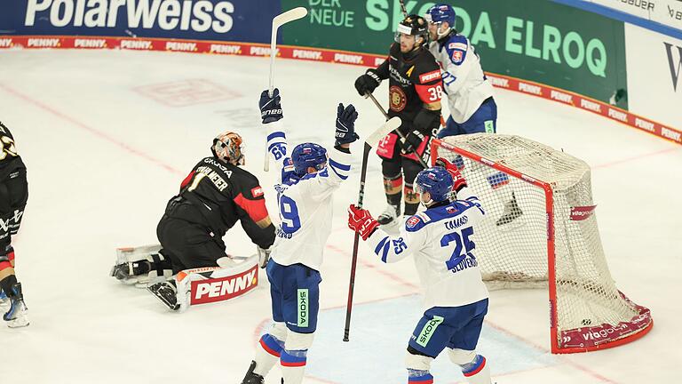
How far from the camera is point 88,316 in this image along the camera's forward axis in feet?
58.4

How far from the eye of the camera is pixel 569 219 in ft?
57.2

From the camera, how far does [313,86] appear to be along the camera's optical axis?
1176 inches

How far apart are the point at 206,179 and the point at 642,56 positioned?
951 centimetres

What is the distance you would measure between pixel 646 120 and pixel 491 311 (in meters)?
9.16

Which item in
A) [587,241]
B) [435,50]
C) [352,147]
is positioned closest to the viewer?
[587,241]

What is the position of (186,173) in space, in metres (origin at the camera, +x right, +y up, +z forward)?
(-1.48, 0.18, 23.95)

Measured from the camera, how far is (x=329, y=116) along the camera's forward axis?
91.4ft

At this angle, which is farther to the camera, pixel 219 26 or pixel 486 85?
pixel 219 26

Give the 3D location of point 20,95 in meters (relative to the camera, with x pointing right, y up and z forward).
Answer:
(-3.61, 1.09, 28.11)

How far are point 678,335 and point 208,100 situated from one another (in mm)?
11812

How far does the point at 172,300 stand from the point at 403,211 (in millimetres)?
5253

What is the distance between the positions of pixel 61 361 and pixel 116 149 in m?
8.97

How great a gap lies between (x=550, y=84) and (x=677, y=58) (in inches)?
139

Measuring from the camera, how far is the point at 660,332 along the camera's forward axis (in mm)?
17719

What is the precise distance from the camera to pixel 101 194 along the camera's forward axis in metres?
22.9

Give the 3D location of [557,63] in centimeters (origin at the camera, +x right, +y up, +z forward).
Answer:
(251, 149, 2894)

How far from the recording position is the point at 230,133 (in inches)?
715

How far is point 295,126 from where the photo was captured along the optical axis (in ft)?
88.8

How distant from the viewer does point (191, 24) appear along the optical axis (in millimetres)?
31656

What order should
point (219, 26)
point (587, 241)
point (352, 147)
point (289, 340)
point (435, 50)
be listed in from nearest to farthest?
1. point (289, 340)
2. point (587, 241)
3. point (435, 50)
4. point (352, 147)
5. point (219, 26)

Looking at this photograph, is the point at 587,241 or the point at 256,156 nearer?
the point at 587,241

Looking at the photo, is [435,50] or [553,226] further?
[435,50]
